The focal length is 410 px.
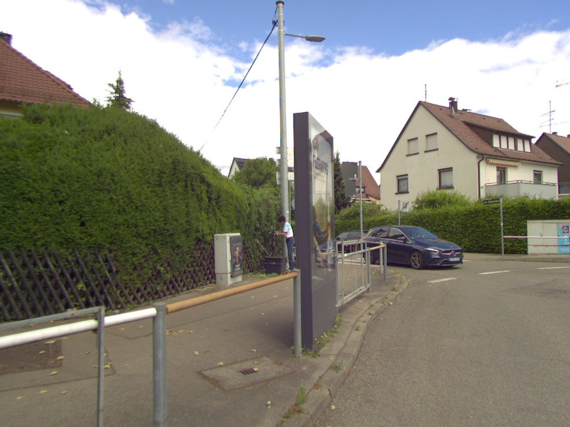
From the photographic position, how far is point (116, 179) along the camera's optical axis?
604cm

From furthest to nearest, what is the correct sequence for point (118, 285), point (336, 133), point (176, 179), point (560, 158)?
point (560, 158) > point (176, 179) > point (118, 285) > point (336, 133)

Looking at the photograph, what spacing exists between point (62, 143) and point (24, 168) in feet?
2.10

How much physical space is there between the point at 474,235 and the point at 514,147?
1327cm

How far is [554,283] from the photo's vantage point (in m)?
9.84

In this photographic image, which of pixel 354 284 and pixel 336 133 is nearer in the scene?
pixel 336 133

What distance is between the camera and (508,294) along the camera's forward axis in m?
8.42

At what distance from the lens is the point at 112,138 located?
6.37 meters

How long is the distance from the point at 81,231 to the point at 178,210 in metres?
1.82

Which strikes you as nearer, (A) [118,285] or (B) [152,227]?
(A) [118,285]

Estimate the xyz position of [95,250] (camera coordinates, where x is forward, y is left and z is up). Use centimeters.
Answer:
(589, 273, -51)

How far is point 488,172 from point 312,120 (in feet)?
89.6

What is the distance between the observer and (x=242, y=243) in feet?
35.4

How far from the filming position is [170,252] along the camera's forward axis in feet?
24.3

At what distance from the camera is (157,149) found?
6.85 metres

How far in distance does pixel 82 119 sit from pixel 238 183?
472cm

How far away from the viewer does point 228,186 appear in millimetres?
9510

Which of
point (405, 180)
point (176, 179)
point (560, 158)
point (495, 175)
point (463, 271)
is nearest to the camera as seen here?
point (176, 179)

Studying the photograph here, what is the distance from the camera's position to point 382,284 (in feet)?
30.2

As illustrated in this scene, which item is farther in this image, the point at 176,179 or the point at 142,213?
the point at 176,179

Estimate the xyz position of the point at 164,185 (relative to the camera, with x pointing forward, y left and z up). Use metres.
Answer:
(6.92, 2.04, 0.45)

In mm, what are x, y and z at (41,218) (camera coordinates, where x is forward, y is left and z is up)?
(5505, 3267, -68)

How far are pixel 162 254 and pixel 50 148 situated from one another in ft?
7.79
